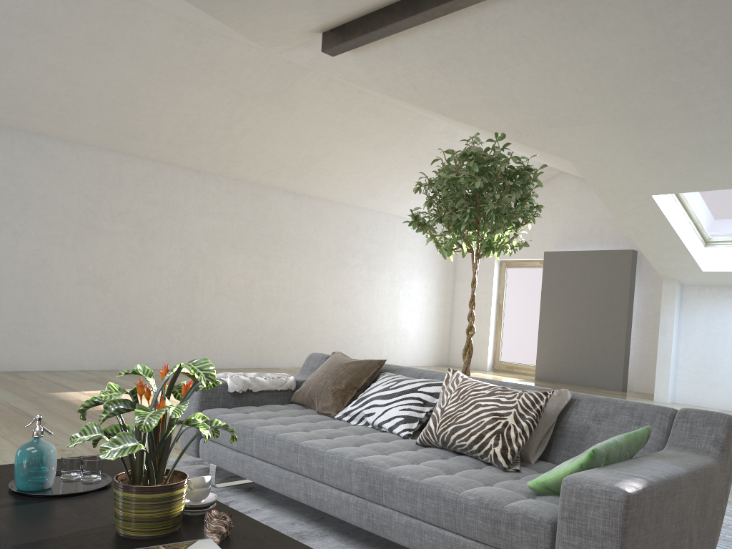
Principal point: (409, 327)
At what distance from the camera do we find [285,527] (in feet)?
9.09

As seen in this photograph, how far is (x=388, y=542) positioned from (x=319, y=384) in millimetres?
1079

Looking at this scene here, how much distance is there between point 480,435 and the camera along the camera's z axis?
8.12 ft

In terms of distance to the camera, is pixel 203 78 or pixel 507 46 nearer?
pixel 507 46

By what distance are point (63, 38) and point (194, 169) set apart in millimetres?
2765

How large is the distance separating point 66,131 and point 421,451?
6888 millimetres

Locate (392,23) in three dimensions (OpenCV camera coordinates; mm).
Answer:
(-148, -2630, 5504)

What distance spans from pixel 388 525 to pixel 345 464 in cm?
30

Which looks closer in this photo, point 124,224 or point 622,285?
point 124,224

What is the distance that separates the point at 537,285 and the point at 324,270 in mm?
3989

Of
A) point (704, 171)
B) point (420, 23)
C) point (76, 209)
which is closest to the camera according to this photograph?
point (420, 23)

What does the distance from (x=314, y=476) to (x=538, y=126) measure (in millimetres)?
5073

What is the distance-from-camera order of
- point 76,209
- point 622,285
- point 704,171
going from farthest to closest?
1. point 622,285
2. point 76,209
3. point 704,171

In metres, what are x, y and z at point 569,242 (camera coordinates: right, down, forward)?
(2.79, -1.48, 11.09)

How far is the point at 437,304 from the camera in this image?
12574 mm

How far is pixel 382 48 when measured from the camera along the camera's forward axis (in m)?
6.21

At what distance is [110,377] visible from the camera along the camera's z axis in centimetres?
744

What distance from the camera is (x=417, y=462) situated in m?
2.46

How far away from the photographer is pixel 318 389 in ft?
11.3

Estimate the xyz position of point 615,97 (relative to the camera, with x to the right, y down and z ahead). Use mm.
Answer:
(1871, -2093, 5785)

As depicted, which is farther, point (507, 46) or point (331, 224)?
point (331, 224)

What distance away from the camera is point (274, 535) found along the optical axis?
178cm

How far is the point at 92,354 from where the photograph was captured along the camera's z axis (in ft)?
26.1
